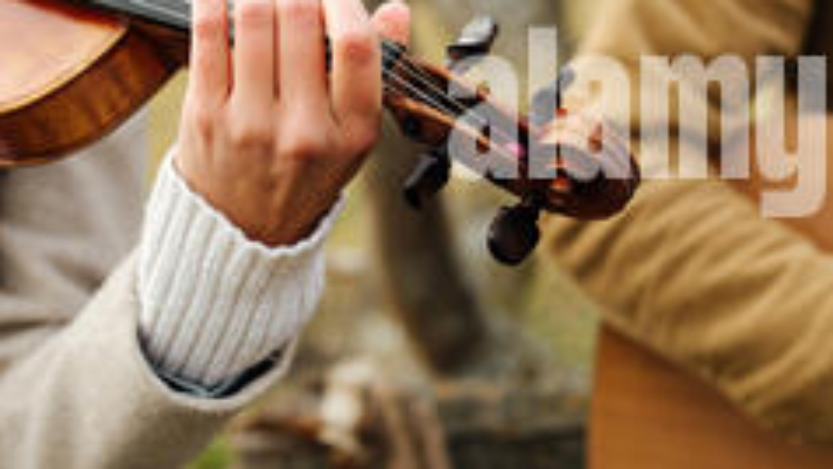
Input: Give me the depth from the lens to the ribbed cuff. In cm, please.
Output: 70.0
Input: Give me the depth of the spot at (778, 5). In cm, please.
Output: 99.0
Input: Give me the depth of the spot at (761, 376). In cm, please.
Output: 91.0
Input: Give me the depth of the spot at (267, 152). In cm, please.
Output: 66.8
